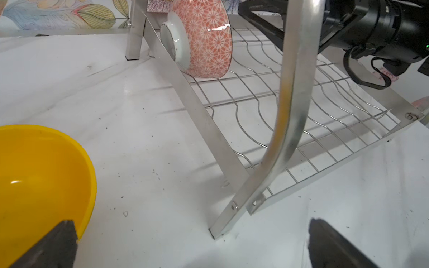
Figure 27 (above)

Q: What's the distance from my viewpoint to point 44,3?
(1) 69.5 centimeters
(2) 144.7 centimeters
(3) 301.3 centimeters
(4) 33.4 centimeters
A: (4)
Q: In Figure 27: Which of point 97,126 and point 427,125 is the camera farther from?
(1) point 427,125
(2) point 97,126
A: (1)
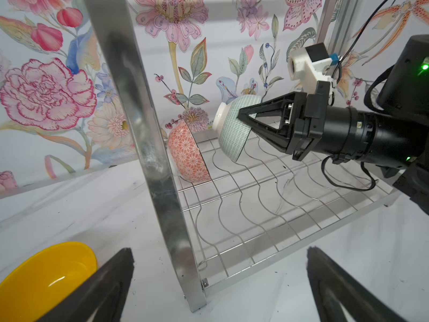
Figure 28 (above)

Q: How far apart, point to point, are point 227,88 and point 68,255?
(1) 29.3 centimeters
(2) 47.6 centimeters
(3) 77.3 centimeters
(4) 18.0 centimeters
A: (2)
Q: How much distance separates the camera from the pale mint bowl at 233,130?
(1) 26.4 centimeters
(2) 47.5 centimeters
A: (1)
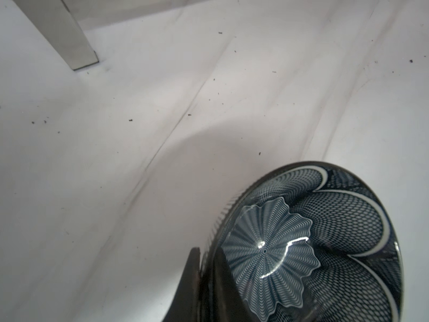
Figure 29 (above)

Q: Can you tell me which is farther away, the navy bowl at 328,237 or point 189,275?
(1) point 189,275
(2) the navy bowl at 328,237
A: (2)
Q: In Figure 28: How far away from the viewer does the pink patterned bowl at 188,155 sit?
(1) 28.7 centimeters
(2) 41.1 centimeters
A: (1)
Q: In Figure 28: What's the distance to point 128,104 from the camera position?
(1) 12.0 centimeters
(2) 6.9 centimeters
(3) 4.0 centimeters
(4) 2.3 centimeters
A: (1)
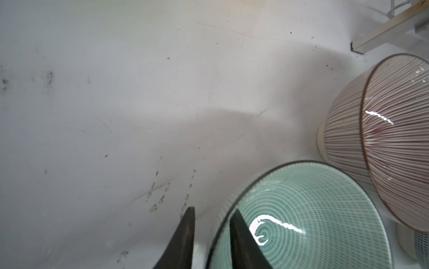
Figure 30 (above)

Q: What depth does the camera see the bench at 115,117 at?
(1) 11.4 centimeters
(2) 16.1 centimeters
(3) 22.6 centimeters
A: (1)
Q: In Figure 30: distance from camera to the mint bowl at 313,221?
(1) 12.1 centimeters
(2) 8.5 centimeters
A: (1)
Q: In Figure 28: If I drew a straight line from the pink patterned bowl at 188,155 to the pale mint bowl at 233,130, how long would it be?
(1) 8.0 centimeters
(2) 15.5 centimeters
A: (1)
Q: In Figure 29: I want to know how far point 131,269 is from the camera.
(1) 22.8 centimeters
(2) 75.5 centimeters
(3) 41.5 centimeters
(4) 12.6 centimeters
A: (4)
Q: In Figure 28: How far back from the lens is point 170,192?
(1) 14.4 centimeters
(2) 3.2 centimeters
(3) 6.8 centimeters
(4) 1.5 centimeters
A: (1)
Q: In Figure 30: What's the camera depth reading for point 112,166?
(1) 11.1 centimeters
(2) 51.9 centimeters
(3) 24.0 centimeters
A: (1)
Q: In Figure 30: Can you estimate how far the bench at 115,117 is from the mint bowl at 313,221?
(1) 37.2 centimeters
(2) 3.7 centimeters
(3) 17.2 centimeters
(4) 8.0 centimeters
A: (3)
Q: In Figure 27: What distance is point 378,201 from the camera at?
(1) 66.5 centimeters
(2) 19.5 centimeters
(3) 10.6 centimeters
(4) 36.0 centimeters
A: (4)
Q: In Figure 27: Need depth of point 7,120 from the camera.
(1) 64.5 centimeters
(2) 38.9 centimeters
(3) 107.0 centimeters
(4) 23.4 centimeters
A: (4)
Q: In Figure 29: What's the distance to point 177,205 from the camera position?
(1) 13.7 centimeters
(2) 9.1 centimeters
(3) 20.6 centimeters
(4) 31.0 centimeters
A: (1)
